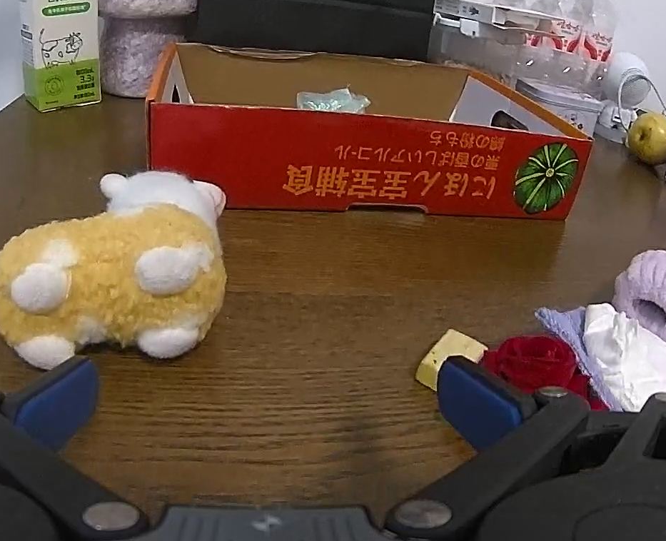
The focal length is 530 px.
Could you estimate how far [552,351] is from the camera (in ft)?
0.678

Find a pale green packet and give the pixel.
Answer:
[333, 100]

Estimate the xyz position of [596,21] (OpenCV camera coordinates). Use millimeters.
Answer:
(389, -343, 637)

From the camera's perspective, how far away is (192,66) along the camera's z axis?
1.606 ft

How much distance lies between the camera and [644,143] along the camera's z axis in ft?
1.964

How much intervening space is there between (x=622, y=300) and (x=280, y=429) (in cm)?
21.6

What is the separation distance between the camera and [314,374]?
0.229 meters

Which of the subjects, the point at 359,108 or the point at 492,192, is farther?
the point at 359,108

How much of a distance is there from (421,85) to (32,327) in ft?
1.582

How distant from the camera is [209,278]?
206mm

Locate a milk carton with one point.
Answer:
[58, 3]

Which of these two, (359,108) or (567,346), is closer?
(567,346)

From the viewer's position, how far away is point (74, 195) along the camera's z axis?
0.334 meters

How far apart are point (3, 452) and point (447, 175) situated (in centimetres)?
33.4

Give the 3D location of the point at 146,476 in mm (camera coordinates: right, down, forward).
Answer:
(-63, 74, 170)

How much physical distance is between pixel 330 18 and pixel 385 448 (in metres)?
0.470

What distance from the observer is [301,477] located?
0.183 metres

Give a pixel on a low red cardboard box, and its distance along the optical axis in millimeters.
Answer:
(363, 164), 343 millimeters

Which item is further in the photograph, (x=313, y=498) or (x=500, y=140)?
(x=500, y=140)

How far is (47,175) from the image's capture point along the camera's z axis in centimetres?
35.6

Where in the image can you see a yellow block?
(443, 350)
